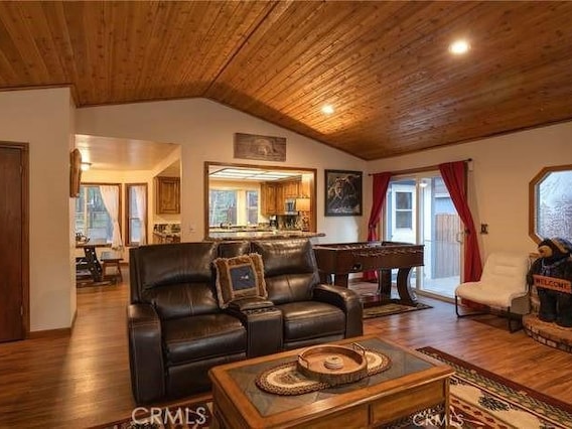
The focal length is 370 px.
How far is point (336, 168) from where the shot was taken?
6.94 meters

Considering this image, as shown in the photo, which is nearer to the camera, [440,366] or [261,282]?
[440,366]

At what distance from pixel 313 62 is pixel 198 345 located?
307 centimetres

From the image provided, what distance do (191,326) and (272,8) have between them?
267 centimetres

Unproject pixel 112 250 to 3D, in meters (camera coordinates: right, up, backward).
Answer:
(-4.22, -0.87, -9.07)

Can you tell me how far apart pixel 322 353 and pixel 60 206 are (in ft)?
11.6

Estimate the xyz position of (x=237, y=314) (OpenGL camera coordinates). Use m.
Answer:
(-0.40, -0.83, -3.07)

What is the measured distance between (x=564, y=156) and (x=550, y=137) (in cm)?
29

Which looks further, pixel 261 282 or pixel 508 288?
pixel 508 288

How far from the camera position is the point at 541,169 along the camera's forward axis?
14.3 feet

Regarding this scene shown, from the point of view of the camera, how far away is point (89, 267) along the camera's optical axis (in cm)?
714

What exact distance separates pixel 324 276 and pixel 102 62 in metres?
3.58

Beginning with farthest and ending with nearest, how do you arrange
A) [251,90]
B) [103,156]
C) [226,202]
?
[226,202]
[103,156]
[251,90]

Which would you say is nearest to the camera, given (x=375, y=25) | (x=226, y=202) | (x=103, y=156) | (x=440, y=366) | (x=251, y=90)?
(x=440, y=366)

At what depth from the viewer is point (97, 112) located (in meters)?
5.17

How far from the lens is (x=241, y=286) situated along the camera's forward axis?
10.8 ft

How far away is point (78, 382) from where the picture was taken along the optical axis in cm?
301

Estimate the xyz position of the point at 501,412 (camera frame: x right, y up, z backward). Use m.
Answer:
(1.45, -1.33, -2.44)

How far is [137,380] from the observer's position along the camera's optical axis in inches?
99.5

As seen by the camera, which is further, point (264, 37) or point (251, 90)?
point (251, 90)

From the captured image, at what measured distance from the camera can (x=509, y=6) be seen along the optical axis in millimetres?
2656

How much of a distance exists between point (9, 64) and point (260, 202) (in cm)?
729

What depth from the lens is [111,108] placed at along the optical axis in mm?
5247
